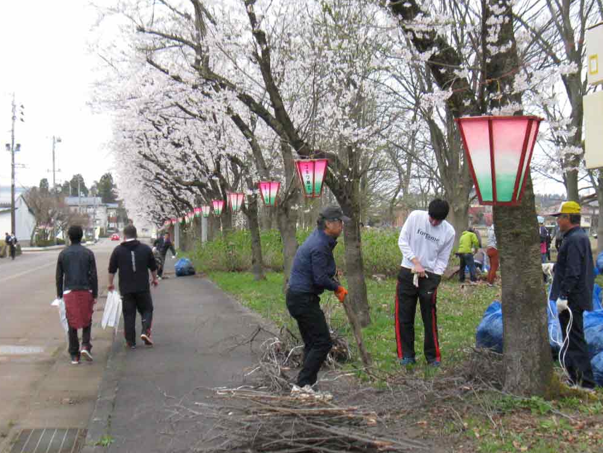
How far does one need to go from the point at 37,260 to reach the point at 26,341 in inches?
1303

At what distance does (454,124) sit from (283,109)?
8.05 m

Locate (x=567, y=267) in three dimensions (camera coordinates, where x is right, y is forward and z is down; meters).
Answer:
(2.44, 6.62, 0.38)

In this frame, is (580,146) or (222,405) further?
(580,146)

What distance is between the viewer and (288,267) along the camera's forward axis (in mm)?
15448

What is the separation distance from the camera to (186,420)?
19.9 ft

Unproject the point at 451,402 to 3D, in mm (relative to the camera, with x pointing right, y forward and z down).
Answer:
(1242, 5963, 1456)

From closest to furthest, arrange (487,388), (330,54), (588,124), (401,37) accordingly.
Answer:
(588,124), (487,388), (401,37), (330,54)

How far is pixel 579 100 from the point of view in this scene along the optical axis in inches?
671

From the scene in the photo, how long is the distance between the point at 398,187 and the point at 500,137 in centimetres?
3145

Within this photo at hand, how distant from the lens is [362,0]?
1256cm

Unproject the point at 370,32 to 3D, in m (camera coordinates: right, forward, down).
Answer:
(1.38, 14.29, -3.88)

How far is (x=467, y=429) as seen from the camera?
5.46m

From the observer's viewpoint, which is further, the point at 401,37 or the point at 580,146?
the point at 580,146

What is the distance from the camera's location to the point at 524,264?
5.93 metres

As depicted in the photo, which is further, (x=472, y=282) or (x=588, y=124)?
(x=472, y=282)

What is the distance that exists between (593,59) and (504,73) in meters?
1.99

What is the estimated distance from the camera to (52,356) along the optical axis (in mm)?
10033

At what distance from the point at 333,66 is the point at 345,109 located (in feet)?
4.45

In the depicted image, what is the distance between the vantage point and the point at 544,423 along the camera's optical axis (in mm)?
5378

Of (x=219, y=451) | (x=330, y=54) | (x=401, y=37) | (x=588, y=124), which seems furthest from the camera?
(x=330, y=54)

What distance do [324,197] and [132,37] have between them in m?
25.5

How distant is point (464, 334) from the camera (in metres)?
9.88
